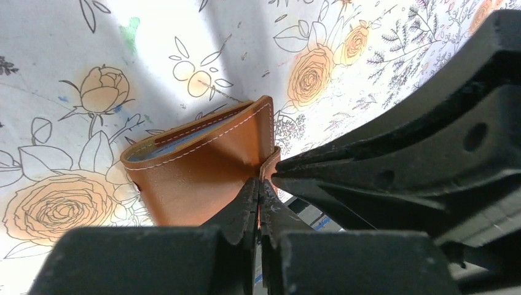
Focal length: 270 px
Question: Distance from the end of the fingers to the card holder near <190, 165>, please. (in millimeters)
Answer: 43 mm

